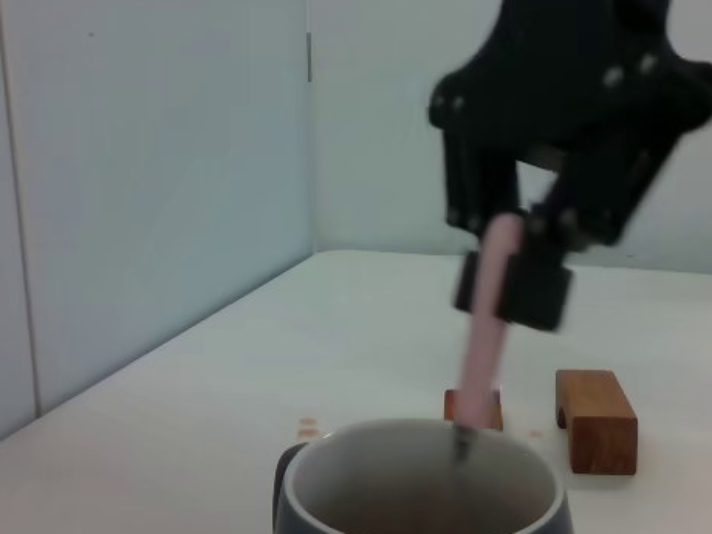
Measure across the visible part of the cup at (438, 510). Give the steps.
True size ~ 7.9 cm
Endpoints: (276, 510), (567, 510)
Size in pixels = 567 - 276 = 291 px
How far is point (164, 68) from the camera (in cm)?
65.7
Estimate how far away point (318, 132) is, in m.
0.905
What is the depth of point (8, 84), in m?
0.515
